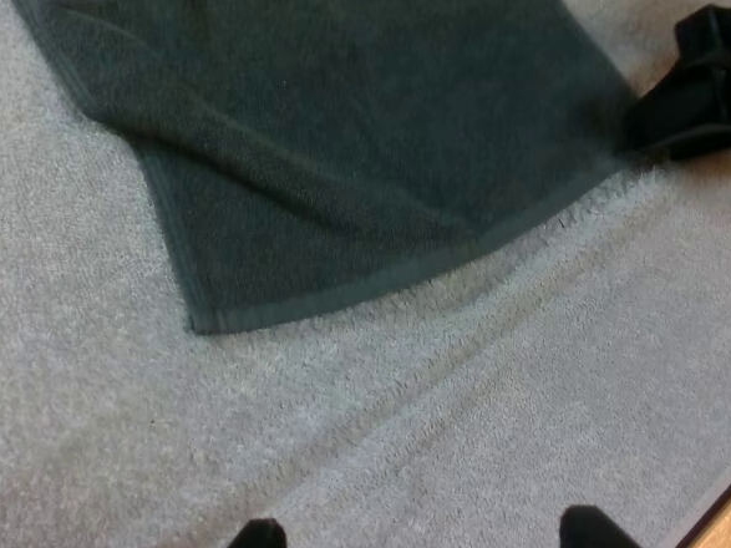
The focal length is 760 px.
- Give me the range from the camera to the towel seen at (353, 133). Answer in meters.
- 0.355 metres
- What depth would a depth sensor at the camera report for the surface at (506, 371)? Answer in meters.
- 0.346 metres
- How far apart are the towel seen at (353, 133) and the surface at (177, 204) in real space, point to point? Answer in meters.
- 0.087 metres
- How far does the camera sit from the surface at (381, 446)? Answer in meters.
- 0.323 metres
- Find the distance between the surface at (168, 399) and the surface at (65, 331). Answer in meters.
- 0.049 metres
